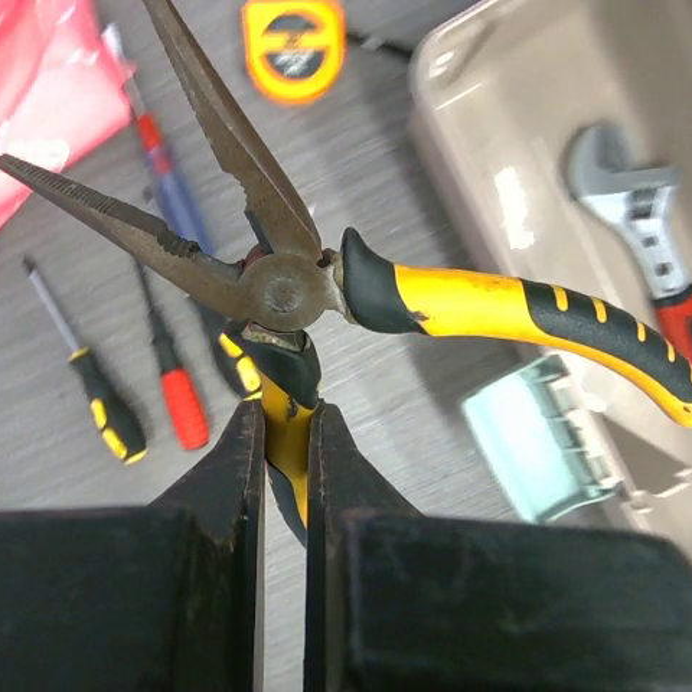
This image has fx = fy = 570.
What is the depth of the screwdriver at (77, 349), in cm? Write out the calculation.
Actual size ~ 16.0 cm
Endpoints: (27, 256), (137, 461)
Apparent size = sqrt((137 - 27)**2 + (461 - 256)**2) = 233 px
Depth = focal length * actual size / apparent size = 570 * 16.0 / 233 = 39.1 cm
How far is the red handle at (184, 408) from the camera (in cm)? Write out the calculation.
Actual size ~ 5.6 cm
Endpoints: (172, 371), (198, 448)
Apparent size = sqrt((198 - 172)**2 + (448 - 371)**2) = 81 px
Depth = focal length * actual size / apparent size = 570 * 5.6 / 81 = 39.4 cm
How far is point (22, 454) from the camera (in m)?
0.413
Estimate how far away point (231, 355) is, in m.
0.377
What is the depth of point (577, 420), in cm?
29.3
